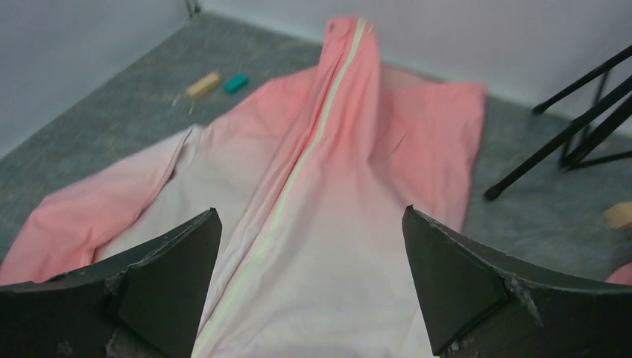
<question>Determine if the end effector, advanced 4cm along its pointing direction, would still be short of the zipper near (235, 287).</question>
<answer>yes</answer>
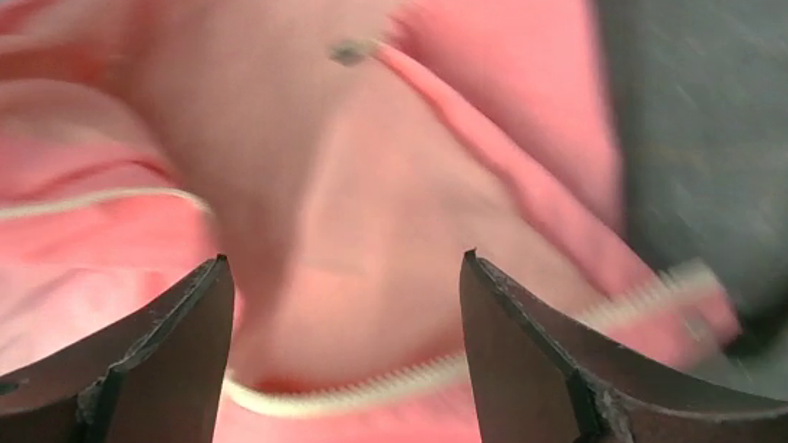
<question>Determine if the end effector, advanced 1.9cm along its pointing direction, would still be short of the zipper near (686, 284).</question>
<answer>yes</answer>
